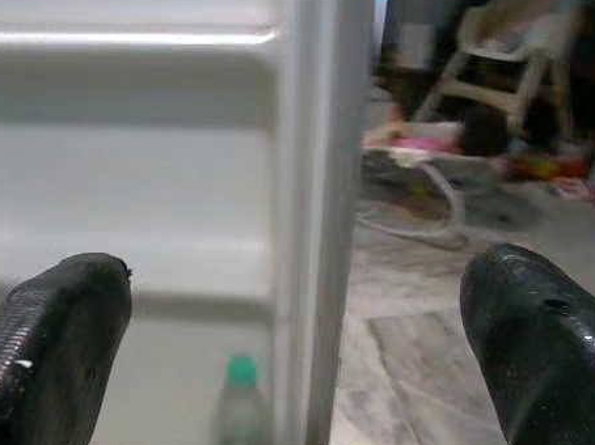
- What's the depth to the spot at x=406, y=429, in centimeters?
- I'd say 109.9 cm.
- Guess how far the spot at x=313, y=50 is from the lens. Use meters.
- About 0.361 m from the camera.
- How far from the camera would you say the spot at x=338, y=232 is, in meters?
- About 0.436 m.
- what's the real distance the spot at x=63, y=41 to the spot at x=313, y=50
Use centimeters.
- I get 16.5 cm.
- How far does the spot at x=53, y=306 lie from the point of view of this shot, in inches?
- It's roughly 2.7 in from the lens.
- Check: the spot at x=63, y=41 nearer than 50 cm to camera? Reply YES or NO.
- YES
